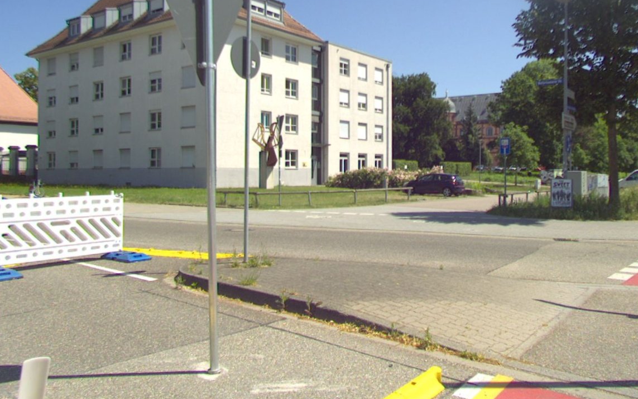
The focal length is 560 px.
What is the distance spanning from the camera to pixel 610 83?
18.7 meters

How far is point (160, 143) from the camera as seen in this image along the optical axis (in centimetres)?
4029

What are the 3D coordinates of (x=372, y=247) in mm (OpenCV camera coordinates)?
(1039, 890, 10797)

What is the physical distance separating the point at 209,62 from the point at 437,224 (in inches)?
1008

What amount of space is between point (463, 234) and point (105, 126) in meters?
37.7

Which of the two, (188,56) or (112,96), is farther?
(112,96)

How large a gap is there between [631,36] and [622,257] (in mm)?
11399

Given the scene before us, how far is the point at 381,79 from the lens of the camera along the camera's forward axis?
2102 inches

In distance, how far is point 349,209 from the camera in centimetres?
2188

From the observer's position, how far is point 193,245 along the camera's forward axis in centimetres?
1126

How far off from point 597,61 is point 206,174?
1003 inches

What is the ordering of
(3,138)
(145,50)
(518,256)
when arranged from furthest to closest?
(3,138) > (145,50) > (518,256)

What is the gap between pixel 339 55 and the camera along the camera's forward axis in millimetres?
47604

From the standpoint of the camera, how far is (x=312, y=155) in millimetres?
45043

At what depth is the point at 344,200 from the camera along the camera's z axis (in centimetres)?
2659

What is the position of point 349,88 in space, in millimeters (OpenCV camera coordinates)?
(2723, -9626, 49001)

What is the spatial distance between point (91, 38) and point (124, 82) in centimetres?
454

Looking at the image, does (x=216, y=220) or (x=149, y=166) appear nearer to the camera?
(x=216, y=220)

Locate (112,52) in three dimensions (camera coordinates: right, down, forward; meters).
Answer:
(-16.24, -11.21, 43.76)

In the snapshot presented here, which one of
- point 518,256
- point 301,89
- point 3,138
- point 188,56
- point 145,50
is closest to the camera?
point 518,256

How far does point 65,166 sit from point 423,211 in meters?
37.7

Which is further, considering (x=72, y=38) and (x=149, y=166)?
(x=72, y=38)

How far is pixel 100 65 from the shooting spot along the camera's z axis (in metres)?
45.0
